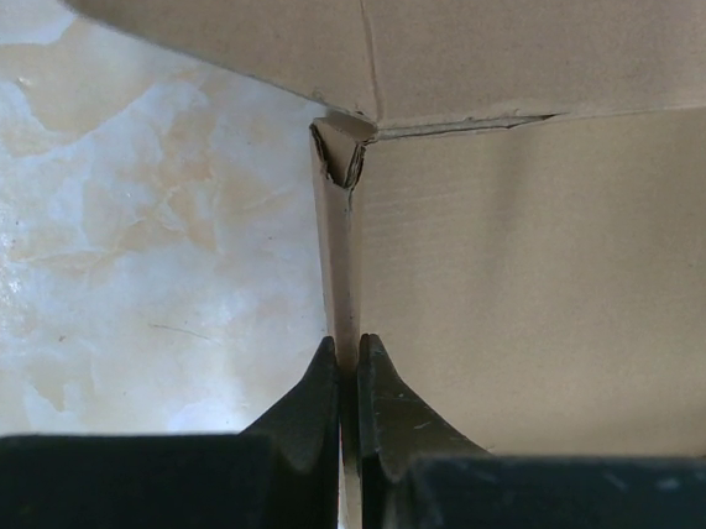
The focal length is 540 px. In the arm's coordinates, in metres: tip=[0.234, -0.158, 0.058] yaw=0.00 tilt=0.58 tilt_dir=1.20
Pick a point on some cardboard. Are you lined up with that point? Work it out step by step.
Cardboard: pixel (597, 258)
Spot straight below the gripper: (323, 291)
Gap right in the image ≈ 0.106 m
Gap up in the image ≈ 0.008 m
Image right, in the arm's axes = (cos(yaw), sin(yaw)) = (cos(0.00), sin(0.00)) = (1.000, 0.000)
Image up, in the arm's axes = (-sin(yaw), cos(yaw)) = (0.000, 1.000)
Move = gap right × image right + gap up × image up = 0.106 × (1.000, 0.000) + 0.008 × (0.000, 1.000) = (0.106, 0.008) m
New position = tip + move = (0.234, -0.158) + (0.106, 0.008) = (0.340, -0.150) m
Length of the move = √(0.106² + 0.008²) = 0.106 m
Lined up (within 0.02 m)? 0.106 ≥ 0.02, so no
